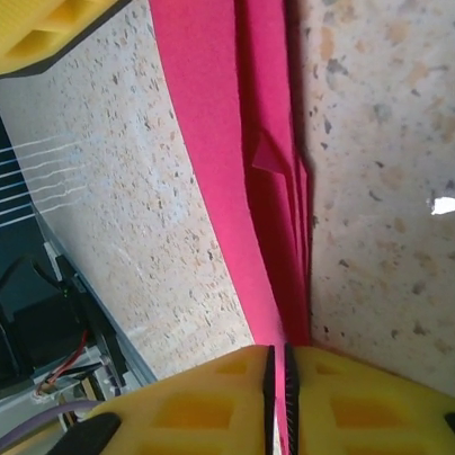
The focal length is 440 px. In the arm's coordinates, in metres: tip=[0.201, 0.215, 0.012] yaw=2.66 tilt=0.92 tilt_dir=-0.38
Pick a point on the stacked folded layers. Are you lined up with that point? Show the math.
Stacked folded layers: pixel (250, 119)
Going straight down, the gripper lands at: (294, 357)
Offset right in the picture ≈ -0.015 m
Offset up in the picture ≈ 0.050 m
Picture right, in the arm's axes = (cos(yaw), sin(yaw)) = (cos(2.66), sin(2.66)) = (-0.886, 0.463)
Picture up, in the arm's axes = (-sin(yaw), cos(yaw)) = (-0.463, -0.886)
Move = offset right · picture right + offset up · picture up = -0.015 · (-0.886, 0.463) + 0.050 · (-0.463, -0.886) = (-0.010, -0.051) m
New position = tip + move = (0.201, 0.215) + (-0.010, -0.051) = (0.191, 0.164) m
Distance to move = √((-0.010)² + (-0.051)²) = 0.052 m
Lined up (within 0.02 m)? 0.052 ≥ 0.02, so no
